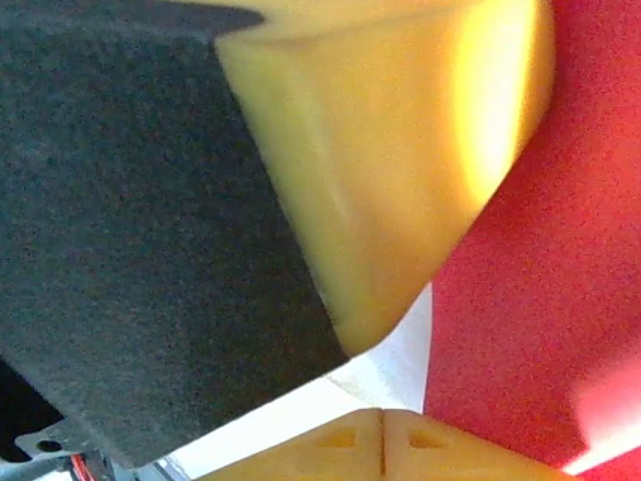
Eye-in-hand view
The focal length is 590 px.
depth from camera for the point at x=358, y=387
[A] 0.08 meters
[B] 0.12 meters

B

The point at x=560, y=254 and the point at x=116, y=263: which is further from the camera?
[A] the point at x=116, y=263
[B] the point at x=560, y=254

B

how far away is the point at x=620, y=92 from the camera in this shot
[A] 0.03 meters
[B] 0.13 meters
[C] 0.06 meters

C

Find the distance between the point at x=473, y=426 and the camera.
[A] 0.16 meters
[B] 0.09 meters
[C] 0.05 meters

B

